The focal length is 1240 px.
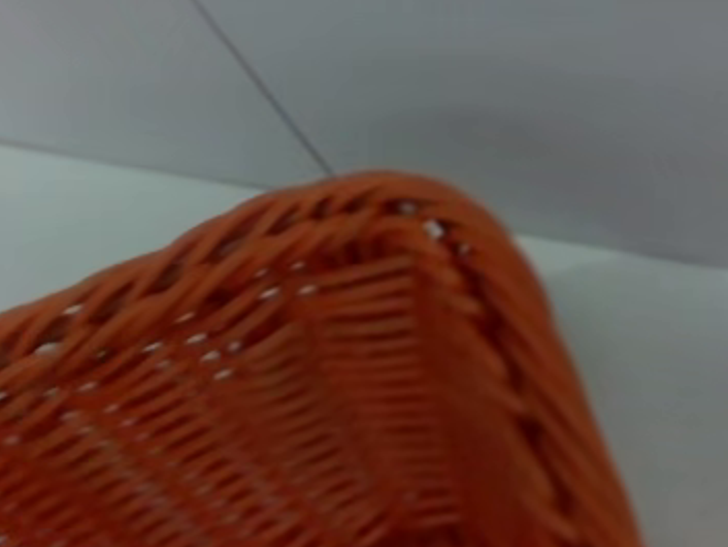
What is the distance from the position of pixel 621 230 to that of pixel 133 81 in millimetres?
143

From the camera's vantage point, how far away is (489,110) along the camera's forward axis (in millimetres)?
292

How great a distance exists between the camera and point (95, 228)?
1.357 feet

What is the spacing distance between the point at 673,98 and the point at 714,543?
112 mm

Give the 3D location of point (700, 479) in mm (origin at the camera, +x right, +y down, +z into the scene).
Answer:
(84, 51, 310)

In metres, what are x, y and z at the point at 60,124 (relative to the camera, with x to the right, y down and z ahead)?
(-0.099, -0.048, 0.411)

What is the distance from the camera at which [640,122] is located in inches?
10.72

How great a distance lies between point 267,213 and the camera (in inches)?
10.84

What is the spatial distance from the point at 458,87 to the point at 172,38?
0.080 m

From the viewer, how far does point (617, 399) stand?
329 mm

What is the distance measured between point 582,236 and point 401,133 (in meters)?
0.059

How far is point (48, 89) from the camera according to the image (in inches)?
15.20

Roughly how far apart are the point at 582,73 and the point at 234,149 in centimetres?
13.7

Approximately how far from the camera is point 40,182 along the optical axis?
436 mm

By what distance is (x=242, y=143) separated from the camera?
1.199ft

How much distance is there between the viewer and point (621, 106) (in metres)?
0.269

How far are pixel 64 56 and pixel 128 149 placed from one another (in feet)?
0.169

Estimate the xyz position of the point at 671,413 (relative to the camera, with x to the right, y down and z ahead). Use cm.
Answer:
(7.9, 3.6, 32.1)
